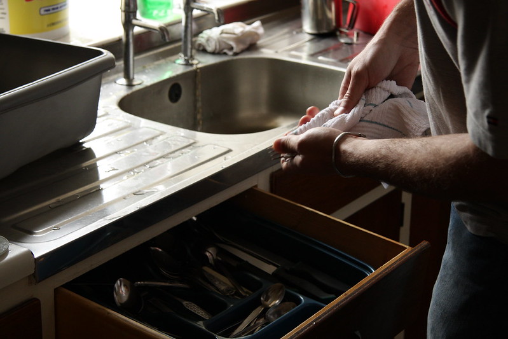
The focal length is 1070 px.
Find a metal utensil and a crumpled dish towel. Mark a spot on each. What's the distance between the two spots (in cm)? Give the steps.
Metal utensil: pixel (280, 274), depth: about 183.6 cm
Crumpled dish towel: pixel (377, 114), depth: about 180.4 cm
Offset across the image: about 31.7 cm
Depth offset = 183.6 - 180.4 = 3.2 cm
Distance = sqrt(offset across the image^2 + depth offset^2) = sqrt(31.7^2 + 3.2^2) = 31.9 cm
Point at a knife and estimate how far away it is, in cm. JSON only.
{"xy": [293, 266], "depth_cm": 184.7}
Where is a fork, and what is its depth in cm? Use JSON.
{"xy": [280, 155], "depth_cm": 193.8}
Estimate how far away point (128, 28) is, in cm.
233.8
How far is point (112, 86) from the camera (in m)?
2.35
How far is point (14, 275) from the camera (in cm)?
157.8
